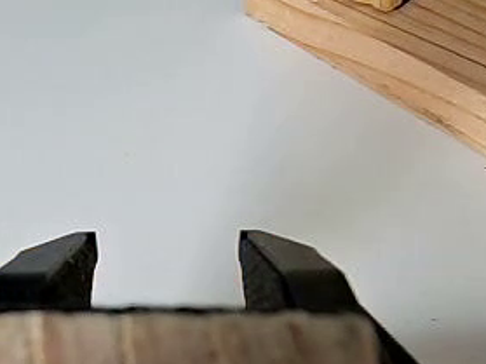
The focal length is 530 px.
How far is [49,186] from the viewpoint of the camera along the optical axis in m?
0.22

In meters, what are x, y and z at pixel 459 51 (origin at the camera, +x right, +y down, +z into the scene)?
(0.083, -0.051, 0.230)

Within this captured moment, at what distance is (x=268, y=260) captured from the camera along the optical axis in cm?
8.6

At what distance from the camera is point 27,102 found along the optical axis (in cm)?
24.5

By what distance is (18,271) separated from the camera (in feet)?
0.24

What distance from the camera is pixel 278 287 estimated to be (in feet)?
0.26

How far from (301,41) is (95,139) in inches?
4.18

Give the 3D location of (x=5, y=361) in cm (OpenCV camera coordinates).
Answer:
(-2.6, 2.0, 5.3)

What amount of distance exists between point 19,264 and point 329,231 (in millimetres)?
150

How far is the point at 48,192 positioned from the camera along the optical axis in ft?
0.71

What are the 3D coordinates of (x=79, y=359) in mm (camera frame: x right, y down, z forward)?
(-18, 19, 54)

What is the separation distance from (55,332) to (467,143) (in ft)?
0.68

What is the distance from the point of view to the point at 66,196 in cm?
21.6

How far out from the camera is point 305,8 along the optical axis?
0.25 metres

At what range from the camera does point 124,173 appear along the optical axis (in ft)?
0.73
